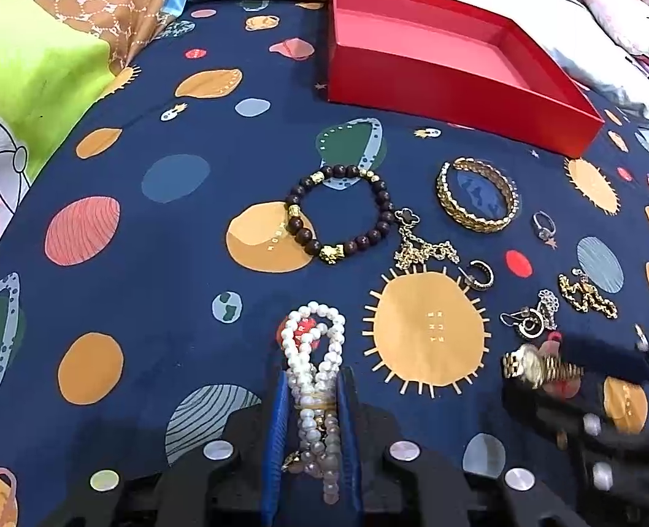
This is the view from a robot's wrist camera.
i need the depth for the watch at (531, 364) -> In camera coordinates, the watch at (531, 364) has a depth of 0.169 m.
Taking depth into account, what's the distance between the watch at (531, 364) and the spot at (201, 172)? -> In the real scene, the watch at (531, 364) and the spot at (201, 172) are separated by 0.212 m, point to point.
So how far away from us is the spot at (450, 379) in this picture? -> The spot at (450, 379) is at a depth of 0.164 m.
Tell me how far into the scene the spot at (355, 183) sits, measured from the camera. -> Along the camera's viewing axis, the spot at (355, 183) is 0.222 m out.
